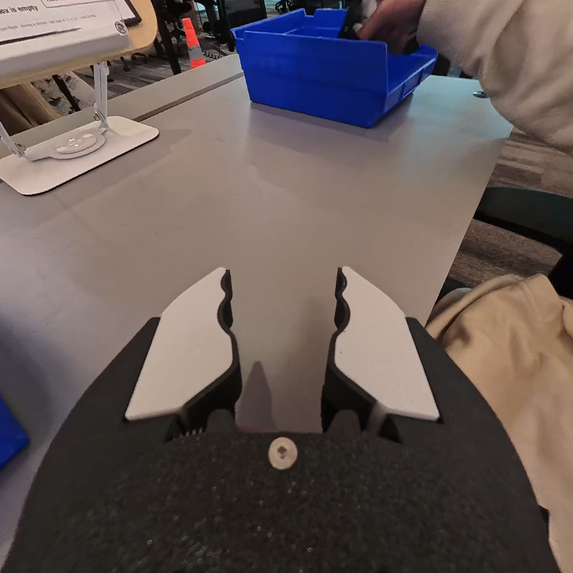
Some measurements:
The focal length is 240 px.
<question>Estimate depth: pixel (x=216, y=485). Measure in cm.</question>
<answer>Approx. 4.5 centimeters.</answer>
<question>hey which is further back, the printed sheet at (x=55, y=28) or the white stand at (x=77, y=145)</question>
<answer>The white stand.</answer>
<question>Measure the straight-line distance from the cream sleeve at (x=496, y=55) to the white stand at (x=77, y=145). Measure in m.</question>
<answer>Approx. 0.597 meters.</answer>
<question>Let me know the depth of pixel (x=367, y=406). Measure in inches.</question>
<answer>Approx. 2.5 inches.</answer>
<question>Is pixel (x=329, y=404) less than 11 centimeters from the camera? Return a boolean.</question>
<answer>False</answer>
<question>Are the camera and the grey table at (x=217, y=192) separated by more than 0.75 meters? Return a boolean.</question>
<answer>False</answer>
